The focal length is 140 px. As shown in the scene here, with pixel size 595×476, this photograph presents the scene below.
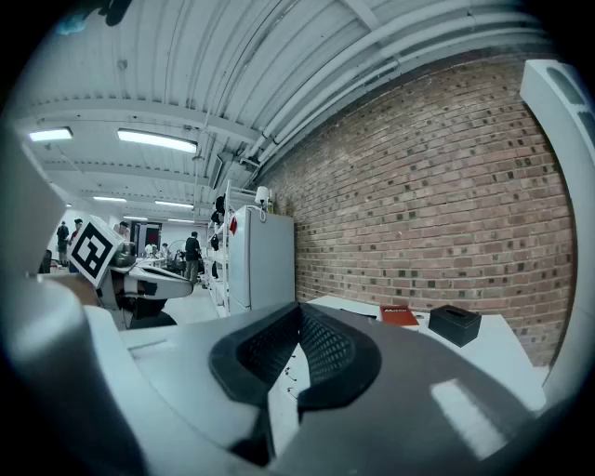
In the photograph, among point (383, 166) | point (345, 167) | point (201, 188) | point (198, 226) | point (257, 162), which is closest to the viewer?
point (383, 166)

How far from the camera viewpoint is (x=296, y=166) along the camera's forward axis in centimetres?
160.5

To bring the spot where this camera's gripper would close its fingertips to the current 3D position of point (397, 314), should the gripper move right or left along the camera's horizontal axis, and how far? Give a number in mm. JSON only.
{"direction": "right", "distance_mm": 515}

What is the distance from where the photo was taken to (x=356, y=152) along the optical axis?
1.002 metres

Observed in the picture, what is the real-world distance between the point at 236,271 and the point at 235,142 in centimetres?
205.1

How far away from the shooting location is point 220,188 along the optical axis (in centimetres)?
289.0

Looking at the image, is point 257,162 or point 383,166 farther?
point 257,162

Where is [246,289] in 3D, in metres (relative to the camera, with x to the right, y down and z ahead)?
(-0.436, 0.448, 1.060)

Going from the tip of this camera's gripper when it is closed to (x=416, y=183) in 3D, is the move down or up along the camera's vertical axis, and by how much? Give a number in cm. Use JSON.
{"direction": "up", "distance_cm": 36.2}

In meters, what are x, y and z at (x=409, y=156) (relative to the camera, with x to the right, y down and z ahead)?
(0.701, -0.502, 0.699)

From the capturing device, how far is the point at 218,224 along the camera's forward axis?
2058mm

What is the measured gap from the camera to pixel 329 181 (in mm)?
1207

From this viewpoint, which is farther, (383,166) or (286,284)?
(286,284)

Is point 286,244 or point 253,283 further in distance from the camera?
point 286,244

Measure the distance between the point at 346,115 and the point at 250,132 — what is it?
133.1cm

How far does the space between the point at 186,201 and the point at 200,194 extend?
0.919 metres

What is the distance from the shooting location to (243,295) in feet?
3.467

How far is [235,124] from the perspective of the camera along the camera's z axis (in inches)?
60.41

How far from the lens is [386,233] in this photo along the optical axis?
830 millimetres

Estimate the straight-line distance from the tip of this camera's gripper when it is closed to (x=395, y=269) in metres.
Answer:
0.909

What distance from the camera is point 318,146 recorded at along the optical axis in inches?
52.51

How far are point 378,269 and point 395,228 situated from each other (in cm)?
28.8

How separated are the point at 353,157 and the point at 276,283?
1286 millimetres

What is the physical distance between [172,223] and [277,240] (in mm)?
4473

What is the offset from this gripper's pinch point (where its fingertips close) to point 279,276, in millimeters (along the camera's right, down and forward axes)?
(-191, 343, 1178)

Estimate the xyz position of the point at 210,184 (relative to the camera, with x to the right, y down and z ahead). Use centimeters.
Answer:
(-197.3, -110.3, 268.4)

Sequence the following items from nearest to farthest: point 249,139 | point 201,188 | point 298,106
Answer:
point 298,106
point 249,139
point 201,188
